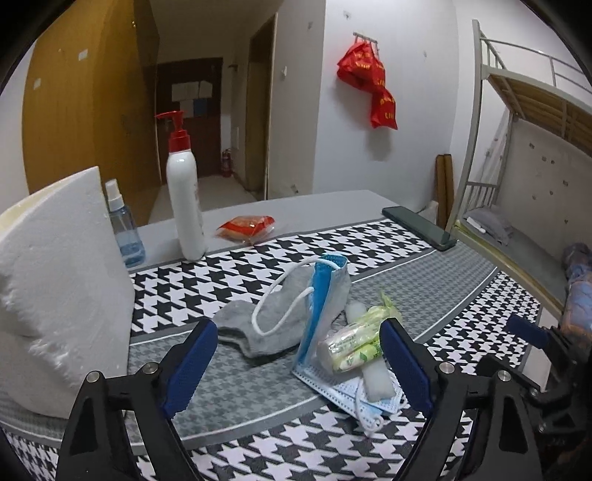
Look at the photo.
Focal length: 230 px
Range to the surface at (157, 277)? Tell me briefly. Maybe 0.26 metres.
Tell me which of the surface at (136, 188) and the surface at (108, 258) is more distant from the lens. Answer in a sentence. That would be the surface at (136, 188).
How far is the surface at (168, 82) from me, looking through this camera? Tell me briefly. Around 2.25 metres.
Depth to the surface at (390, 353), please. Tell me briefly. 0.09 metres from the camera.
